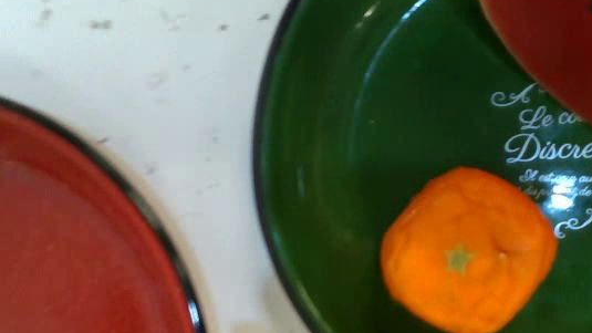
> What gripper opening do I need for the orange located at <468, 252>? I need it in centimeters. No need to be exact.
~5 cm
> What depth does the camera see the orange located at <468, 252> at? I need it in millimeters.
~230 mm
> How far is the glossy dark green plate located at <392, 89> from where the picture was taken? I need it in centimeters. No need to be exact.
~27 cm
